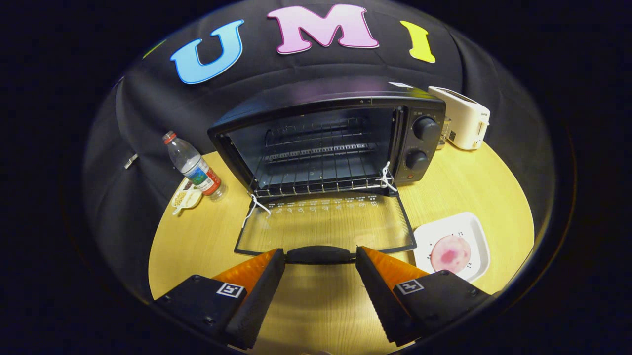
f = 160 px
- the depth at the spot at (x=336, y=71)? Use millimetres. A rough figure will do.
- 425 mm
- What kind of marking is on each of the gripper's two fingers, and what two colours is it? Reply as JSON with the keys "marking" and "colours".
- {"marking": "square printed tag", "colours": ["black", "white"]}
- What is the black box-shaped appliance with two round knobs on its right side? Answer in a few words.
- A toaster oven.
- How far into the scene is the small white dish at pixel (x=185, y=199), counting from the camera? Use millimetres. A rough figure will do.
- 351 mm
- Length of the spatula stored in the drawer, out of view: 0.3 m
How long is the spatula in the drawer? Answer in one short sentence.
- The spatula in the drawer is 0.3 m long.
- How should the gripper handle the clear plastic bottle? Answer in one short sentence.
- Grip it gently around the body so the plastic isn't crushed, and keep it upright.
